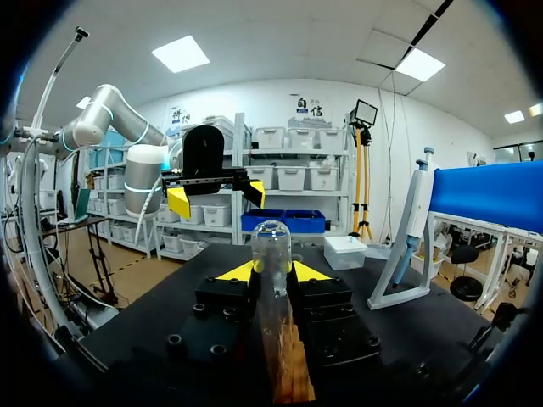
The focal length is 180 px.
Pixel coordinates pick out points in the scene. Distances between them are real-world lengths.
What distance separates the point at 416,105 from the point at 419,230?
3.378 m

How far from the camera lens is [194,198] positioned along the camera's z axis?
2.302 meters

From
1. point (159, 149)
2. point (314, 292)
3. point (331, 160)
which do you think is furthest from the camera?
point (331, 160)

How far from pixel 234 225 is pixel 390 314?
1746mm

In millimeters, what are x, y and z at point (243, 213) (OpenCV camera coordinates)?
(-351, 163, 1939)

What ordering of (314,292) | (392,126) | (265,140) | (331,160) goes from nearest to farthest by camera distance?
(314,292), (331,160), (265,140), (392,126)

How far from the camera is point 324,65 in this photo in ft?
6.091

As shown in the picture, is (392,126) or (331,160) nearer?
(331,160)

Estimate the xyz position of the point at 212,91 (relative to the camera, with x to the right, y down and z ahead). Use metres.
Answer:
(-0.992, -1.700, 2.350)

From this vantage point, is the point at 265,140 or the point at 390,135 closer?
the point at 265,140

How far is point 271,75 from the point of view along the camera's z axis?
2.179 m

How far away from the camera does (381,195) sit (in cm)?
220.6

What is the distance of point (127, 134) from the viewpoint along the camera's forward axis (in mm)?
443

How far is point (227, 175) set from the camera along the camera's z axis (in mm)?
278

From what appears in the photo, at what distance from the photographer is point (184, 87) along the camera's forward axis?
7.461 ft

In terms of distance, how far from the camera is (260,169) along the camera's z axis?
5.728ft

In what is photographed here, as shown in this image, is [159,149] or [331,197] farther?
[331,197]

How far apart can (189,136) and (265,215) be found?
6.337ft

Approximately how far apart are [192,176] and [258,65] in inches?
96.34

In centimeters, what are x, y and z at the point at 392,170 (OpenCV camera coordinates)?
(170.3, -39.9, 218.1)

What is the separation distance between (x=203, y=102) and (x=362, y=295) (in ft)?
9.811

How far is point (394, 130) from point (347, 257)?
263.1cm

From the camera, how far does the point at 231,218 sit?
2050 millimetres
